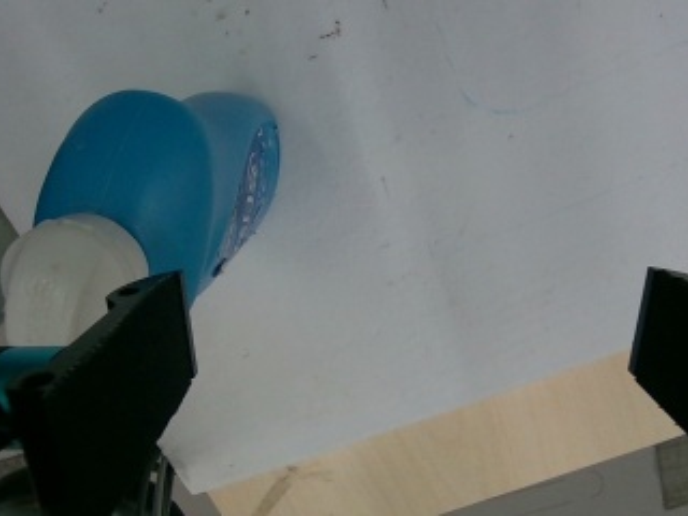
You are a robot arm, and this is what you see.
Comparing point (198, 78) with the bottle seen at (160, 198), the object at greater depth is point (198, 78).
Point (424, 269) lies at roughly 323 millimeters from the camera.
From where the picture was taken, point (542, 454) is about 371 millimeters away.
A straight line from the bottle seen at (160, 198) to point (287, 132) would be 158 millimeters long.
Out of point (321, 166) and point (336, 446), closest to the camera is point (321, 166).
The range from the camera to point (390, 78) is 284 millimeters.
Measured from the camera, point (287, 132) is 296 millimeters away.
The vector from point (321, 166) to point (542, 454) has a length of 288 millimeters.
